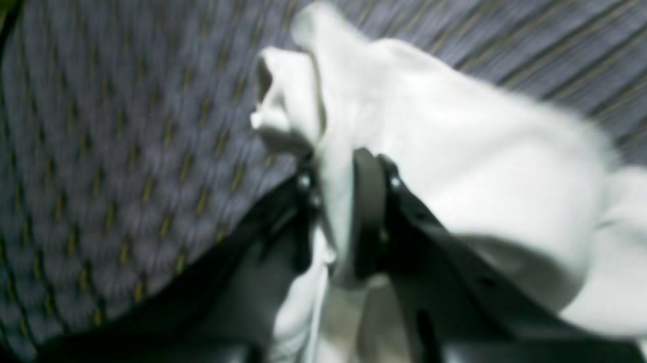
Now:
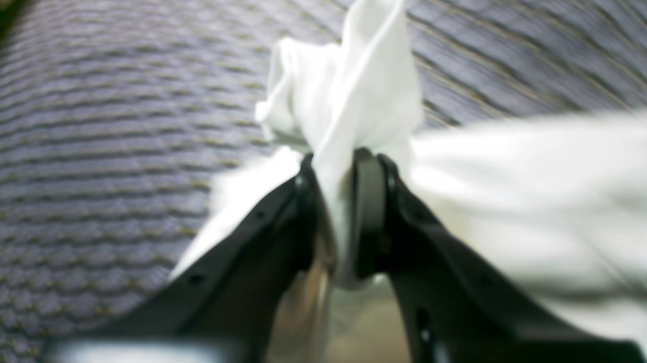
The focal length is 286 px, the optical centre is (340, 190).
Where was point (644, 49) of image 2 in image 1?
out of view
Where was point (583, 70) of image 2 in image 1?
out of view
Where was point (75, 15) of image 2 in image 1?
out of view
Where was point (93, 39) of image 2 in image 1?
out of view
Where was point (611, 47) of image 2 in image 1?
out of view
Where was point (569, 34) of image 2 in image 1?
out of view
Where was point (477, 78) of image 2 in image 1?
out of view
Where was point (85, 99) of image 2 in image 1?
out of view
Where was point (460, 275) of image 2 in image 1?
on the gripper
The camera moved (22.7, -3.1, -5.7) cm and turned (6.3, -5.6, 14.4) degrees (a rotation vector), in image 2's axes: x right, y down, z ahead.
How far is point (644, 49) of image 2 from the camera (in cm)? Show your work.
Match in image 1: out of view, so can't triangulate
Depth: about 19.4 cm
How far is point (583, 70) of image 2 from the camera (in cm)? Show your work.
Match in image 1: out of view, so can't triangulate
Depth: about 19.9 cm
